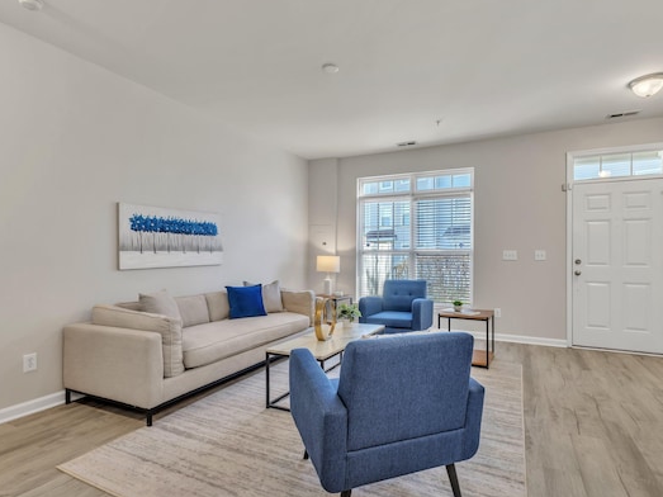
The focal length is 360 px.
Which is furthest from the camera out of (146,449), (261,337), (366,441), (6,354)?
(261,337)

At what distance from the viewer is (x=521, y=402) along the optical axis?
2.67 m

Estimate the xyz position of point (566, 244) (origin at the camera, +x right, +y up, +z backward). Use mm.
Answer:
(2864, 53, -4227)

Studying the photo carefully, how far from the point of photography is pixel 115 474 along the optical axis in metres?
1.93

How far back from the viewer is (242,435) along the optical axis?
90.7 inches

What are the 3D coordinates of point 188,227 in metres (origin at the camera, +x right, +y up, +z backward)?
(-1.47, 0.21, -3.92)

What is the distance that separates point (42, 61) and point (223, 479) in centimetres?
312

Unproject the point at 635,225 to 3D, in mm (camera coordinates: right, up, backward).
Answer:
(3476, 267, -3900)

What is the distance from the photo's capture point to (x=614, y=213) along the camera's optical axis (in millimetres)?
3990

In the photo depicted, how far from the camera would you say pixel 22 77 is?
2.75 metres

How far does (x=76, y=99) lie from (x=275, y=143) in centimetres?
246

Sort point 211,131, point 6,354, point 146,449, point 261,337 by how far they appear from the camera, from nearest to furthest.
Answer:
point 146,449, point 6,354, point 261,337, point 211,131

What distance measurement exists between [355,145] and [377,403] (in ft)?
14.0

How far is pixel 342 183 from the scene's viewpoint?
580cm

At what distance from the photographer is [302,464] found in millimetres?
1952

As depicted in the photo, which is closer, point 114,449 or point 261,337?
point 114,449

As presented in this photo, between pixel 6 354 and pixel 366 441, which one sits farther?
pixel 6 354

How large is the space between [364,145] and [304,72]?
6.97 feet

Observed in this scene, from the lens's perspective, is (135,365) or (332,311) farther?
(332,311)

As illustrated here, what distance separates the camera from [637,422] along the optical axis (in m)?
2.30

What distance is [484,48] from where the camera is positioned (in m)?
2.64

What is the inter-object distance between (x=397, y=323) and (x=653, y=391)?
2.32m

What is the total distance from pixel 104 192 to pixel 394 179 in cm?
368
